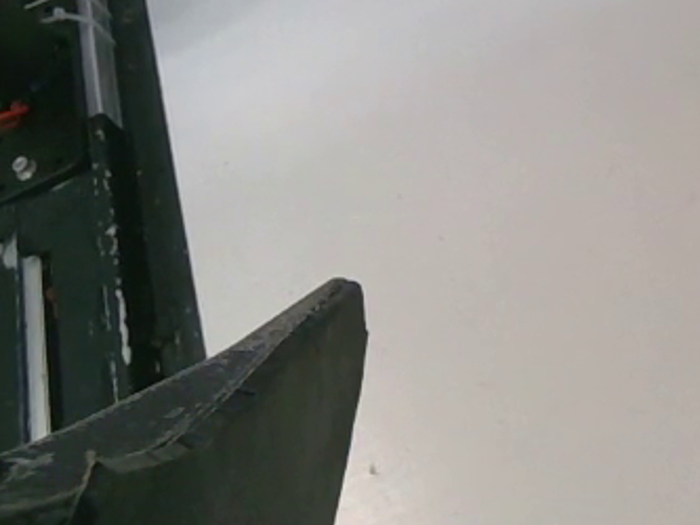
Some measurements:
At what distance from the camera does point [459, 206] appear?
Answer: 18 inches
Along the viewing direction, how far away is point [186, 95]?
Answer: 23 inches
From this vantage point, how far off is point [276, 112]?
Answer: 22 inches
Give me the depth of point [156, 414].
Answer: 4 inches
